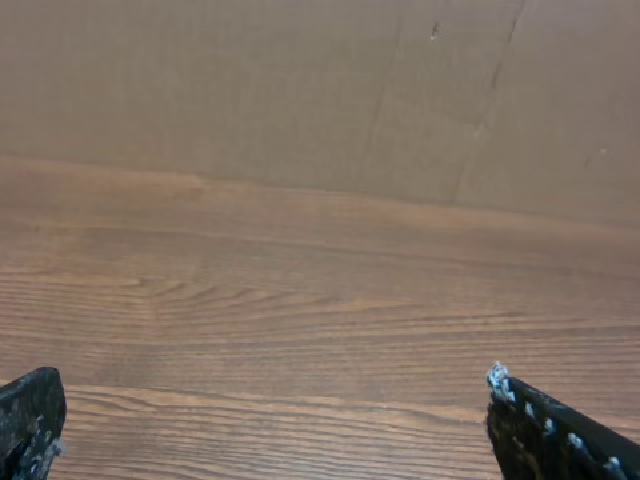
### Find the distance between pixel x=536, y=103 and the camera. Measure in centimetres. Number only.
62.0

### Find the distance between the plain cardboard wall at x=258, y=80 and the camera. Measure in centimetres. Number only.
55.9

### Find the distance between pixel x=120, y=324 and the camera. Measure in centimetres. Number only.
33.1

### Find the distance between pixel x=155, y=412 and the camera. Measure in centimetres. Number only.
27.2

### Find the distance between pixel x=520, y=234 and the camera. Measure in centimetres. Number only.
62.0

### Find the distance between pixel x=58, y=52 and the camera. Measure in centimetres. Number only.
51.1

